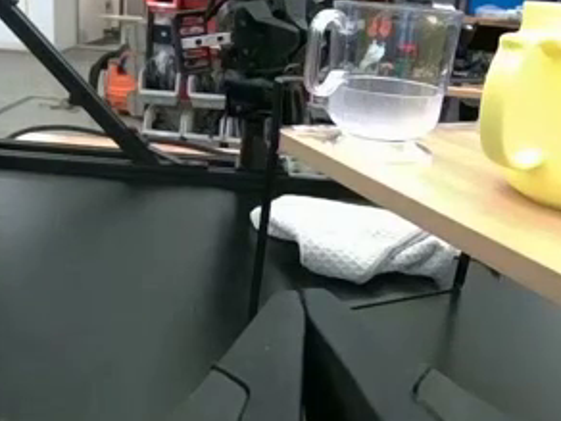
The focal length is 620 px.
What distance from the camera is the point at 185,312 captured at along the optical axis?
1.530 feet

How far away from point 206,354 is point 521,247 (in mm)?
235

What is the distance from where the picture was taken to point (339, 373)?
0.08m

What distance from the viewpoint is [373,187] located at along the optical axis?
1.064 feet

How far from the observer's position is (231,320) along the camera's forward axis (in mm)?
465

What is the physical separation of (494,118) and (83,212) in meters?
0.47

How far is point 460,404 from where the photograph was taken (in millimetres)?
66

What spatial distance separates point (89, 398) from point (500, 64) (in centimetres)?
28.3

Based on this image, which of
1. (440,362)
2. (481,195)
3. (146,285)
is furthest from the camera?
(146,285)

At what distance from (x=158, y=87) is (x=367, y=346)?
2350 millimetres

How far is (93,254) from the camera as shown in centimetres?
54.1

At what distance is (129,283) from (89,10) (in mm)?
4529

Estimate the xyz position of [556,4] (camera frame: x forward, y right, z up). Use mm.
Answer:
(283, 121, 91)

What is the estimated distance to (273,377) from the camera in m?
0.07

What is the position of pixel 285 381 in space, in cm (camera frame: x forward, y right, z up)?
(7.1, 0.0, -1.9)

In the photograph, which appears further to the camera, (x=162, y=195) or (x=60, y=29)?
(x=60, y=29)

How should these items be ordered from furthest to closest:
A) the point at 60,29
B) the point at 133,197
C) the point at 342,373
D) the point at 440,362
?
1. the point at 60,29
2. the point at 133,197
3. the point at 440,362
4. the point at 342,373

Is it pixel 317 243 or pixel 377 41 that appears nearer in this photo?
pixel 377 41

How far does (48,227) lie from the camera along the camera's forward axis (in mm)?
585

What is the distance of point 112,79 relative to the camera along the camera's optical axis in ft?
10.62

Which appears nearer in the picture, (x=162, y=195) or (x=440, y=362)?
(x=440, y=362)

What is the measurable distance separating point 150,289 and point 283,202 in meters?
0.17

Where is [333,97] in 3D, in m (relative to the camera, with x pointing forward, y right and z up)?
(0.356, 0.029, 0.064)
